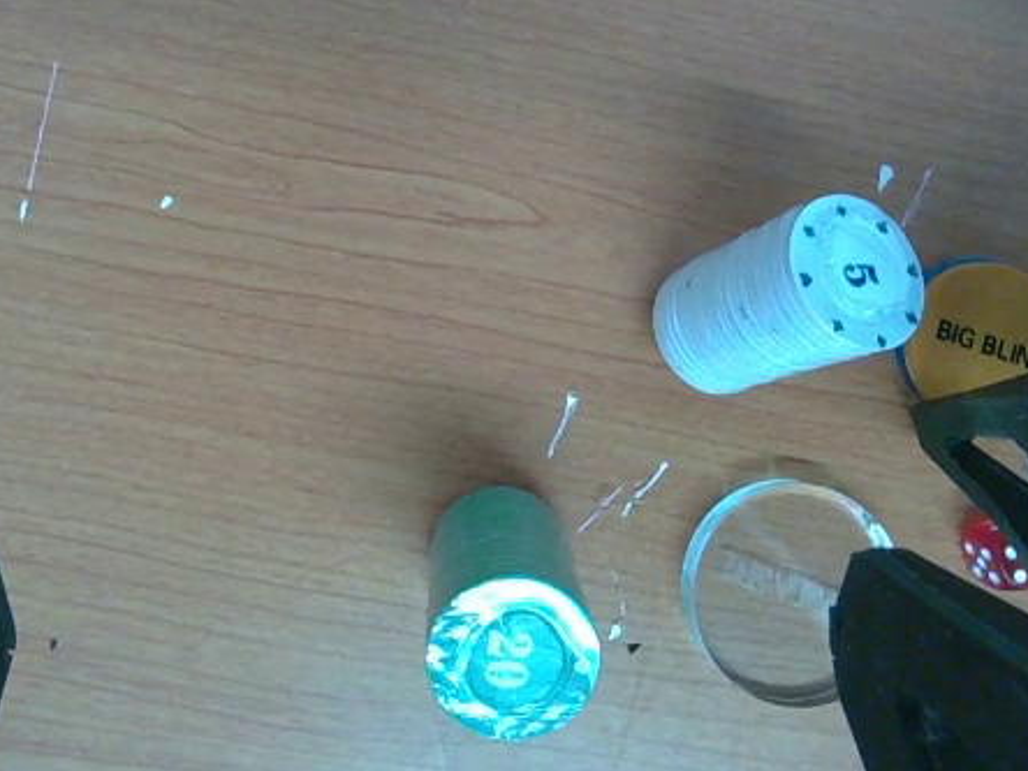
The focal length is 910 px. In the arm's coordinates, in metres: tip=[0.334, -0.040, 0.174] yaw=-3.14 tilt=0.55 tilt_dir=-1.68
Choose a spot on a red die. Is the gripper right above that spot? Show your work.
Red die: at (992, 561)
Where the gripper would land: (381, 462)
Error right in the image ≈ 0.170 m
Error up in the image ≈ -0.027 m
Image right, in the arm's axes = (cos(yaw), sin(yaw)) = (cos(-3.14), sin(-3.14)) = (-1.000, -0.002)
Image up, in the arm's axes = (-sin(yaw), cos(yaw)) = (0.002, -1.000)
Move = error right × image right + error up × image up = 0.170 × (-1.000, -0.002) + (-0.027) × (0.002, -1.000) = (-0.170, 0.027) m
Target = tip + move = (0.334, -0.040) + (-0.170, 0.027) = (0.164, -0.013) m
Distance to move = √((-0.170)² + 0.027²) = 0.172 m
Lined up (within 0.02 m)? 0.172 ≥ 0.02, so no
